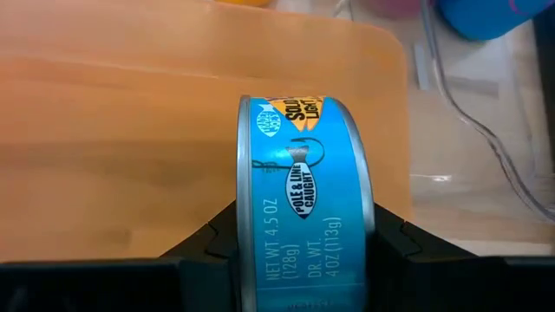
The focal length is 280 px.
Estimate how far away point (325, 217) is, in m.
0.069
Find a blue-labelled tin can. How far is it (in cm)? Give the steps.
Location: (305, 202)
Edges: (237, 204), (372, 204)
Apparent size = 372 - 237 = 135 px
True size: about 3.4 cm
Distance from the camera = focal length * true size / apparent size = 280 * 3.4 / 135 = 7.1 cm
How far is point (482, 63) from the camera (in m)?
0.242
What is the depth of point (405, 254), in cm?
6.1
